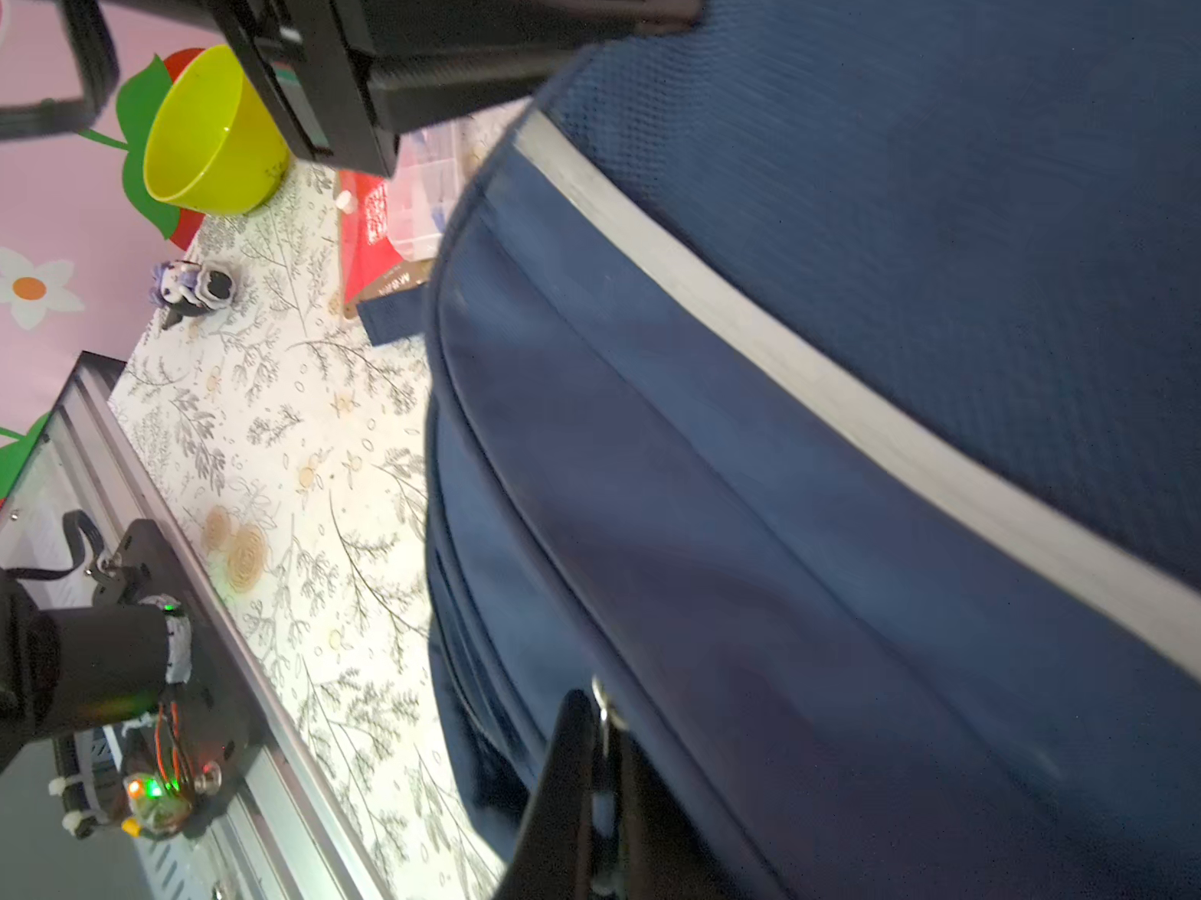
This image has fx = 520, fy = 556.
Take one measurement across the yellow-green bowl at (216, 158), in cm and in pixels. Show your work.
Physical size ≈ 11.0 cm
Opposite edges: (170, 88), (244, 212)
Size in the image = sqrt((244 - 170)^2 + (212 - 88)^2) = 144 px
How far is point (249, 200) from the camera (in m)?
0.374
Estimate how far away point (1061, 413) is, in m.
0.068
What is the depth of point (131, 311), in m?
0.480
